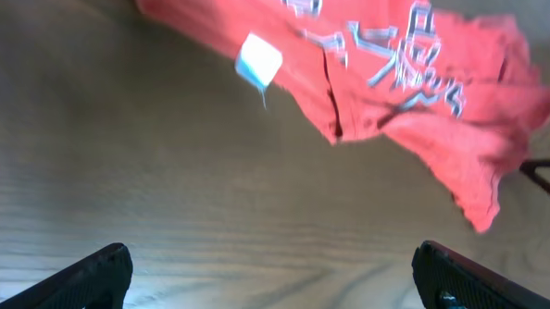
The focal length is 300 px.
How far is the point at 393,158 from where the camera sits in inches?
13.60

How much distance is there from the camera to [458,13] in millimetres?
438

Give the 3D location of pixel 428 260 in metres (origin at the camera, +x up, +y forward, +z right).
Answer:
(-0.031, 0.089, 0.045)

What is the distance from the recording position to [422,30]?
388 mm

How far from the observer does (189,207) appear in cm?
22.5

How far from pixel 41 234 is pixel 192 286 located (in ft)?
0.338

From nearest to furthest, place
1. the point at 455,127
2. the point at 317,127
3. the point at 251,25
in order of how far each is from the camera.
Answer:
the point at 251,25
the point at 317,127
the point at 455,127

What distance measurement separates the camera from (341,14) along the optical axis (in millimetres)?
315

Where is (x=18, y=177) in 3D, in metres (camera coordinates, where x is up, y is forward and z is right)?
(-0.013, 0.175, -0.151)

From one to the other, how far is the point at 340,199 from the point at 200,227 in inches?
5.58

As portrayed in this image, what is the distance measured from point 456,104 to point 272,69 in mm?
300

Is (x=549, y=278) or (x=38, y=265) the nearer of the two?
(x=38, y=265)

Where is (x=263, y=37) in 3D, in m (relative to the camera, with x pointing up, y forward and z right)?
(0.104, 0.264, -0.010)

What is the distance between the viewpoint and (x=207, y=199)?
232 mm

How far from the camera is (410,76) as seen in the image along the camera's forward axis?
369 millimetres

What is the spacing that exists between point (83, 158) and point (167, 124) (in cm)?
5.8

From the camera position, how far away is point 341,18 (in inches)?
12.38

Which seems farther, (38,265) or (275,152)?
(275,152)

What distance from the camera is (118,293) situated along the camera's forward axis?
0.089 meters

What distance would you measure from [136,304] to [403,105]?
334mm

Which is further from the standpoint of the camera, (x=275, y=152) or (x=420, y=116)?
(x=420, y=116)

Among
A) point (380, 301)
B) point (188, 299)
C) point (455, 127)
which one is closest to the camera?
point (188, 299)
